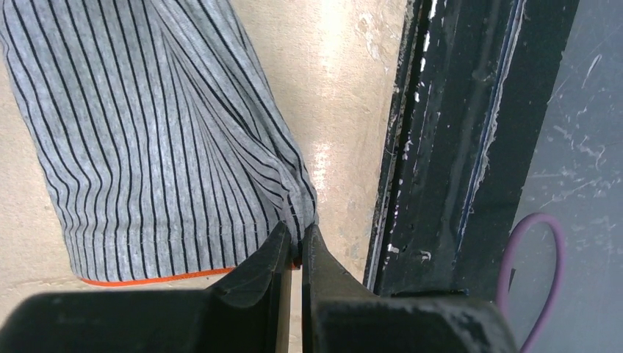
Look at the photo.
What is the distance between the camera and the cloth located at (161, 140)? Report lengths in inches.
About 6.7 inches from the camera.
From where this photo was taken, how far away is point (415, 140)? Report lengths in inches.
Somewhere near 8.6 inches.
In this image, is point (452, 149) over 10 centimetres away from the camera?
yes
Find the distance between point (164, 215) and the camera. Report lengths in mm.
Approximately 179 millimetres.
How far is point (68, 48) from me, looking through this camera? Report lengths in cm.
Looks like 15.1 centimetres.
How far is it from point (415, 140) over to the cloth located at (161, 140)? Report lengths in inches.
I get 6.3 inches.
